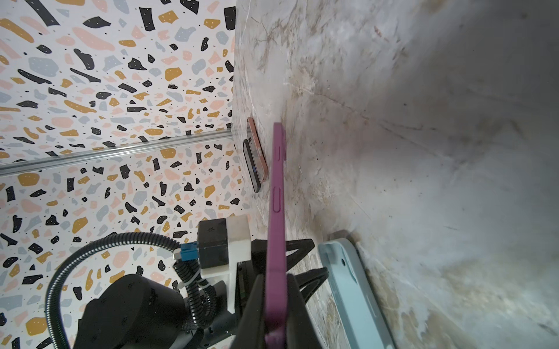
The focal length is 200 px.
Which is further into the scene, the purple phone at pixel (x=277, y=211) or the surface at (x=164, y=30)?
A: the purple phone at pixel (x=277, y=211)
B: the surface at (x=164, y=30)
B
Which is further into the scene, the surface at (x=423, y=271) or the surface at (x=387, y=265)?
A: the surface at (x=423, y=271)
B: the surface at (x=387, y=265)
B
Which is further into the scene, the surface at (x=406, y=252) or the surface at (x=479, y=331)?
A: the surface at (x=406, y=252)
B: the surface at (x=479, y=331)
A
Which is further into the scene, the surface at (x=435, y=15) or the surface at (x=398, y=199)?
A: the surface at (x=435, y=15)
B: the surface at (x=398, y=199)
B
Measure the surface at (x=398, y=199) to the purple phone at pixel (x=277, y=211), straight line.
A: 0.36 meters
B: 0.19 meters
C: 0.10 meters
C
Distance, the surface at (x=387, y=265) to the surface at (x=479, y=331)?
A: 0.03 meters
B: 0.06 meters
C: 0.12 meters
B
